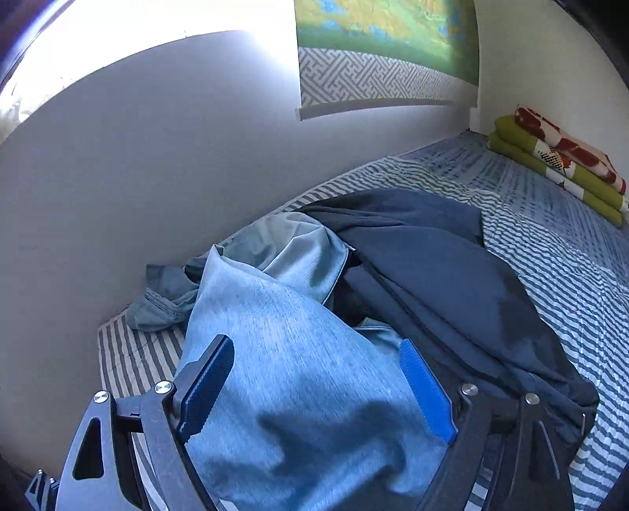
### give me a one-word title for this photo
laundry

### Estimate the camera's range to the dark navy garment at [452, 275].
Along the camera's viewing axis, the dark navy garment at [452, 275] is 20.8 cm out.

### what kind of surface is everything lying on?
a bed with a striped sheet

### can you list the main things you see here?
clothes, folded fabrics, striped sheet, wall hanging, gripper

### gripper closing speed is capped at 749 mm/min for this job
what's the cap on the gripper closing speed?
the gripper closing speed is capped at 749 mm/min.

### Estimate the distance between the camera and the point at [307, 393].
The distance from the camera to the point at [307, 393] is 13.6 cm.

